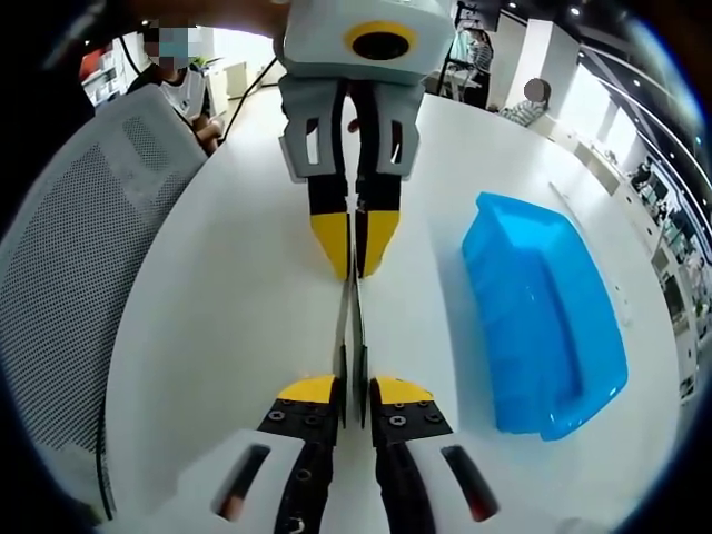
### What is the distance between the camera and the surface at (352, 361) (cm)?
13.0

### The surface at (346, 282) vs the surface at (352, 399): is the first one nearer the camera?
no

### Would you say the surface at (492, 137) sits under 60 cm away from the camera?
yes

### Which is closest to the camera between the surface at (324, 78) and the surface at (237, 323)?
surface at (324, 78)

### Depth of the surface at (494, 339) from the viewer (cm)?
12.9

